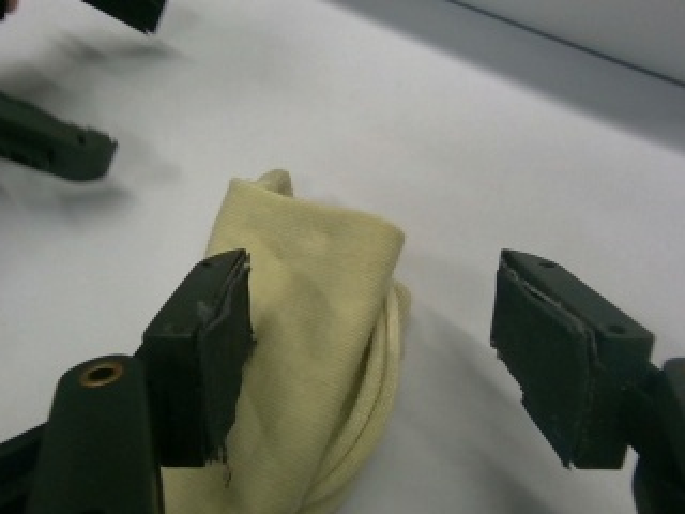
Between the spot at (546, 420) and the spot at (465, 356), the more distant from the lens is the spot at (465, 356).
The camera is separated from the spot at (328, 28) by 214 millimetres.
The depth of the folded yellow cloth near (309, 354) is 97 millimetres.
